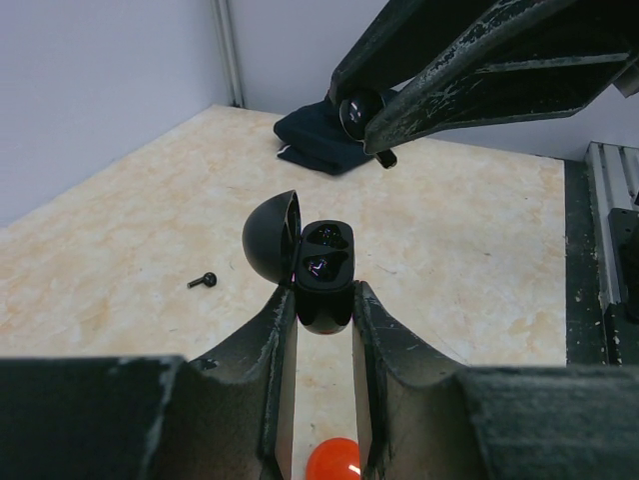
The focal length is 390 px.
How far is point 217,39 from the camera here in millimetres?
822

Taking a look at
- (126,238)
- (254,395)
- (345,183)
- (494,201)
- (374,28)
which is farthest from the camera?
(345,183)

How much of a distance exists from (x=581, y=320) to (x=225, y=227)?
1.417 feet

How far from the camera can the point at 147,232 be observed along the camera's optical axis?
52.0 centimetres

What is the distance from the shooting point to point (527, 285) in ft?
1.40

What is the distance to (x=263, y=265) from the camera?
0.414ft

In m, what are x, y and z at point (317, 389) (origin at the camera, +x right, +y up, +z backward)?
(-0.007, -0.130, -0.340)

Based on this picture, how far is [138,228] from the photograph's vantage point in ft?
1.73

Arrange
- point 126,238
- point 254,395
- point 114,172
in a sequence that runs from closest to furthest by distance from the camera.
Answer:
point 254,395 → point 126,238 → point 114,172

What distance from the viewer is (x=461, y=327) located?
1.266ft

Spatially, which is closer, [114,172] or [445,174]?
[445,174]

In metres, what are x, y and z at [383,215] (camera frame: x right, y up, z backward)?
(0.081, 0.034, -0.531)

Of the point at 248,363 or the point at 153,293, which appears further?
the point at 153,293

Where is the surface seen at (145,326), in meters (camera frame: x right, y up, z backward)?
(-0.184, -0.088, -0.399)

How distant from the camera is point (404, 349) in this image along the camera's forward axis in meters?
0.08

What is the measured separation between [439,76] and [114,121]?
0.69 m

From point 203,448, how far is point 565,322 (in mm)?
430

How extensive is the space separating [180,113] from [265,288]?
0.52 m

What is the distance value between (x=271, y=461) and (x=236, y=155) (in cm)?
64.8

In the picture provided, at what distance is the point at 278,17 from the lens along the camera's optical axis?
762 mm

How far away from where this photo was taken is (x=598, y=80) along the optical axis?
12.1cm

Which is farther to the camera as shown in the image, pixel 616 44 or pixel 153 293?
pixel 153 293

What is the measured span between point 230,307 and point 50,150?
40.1cm
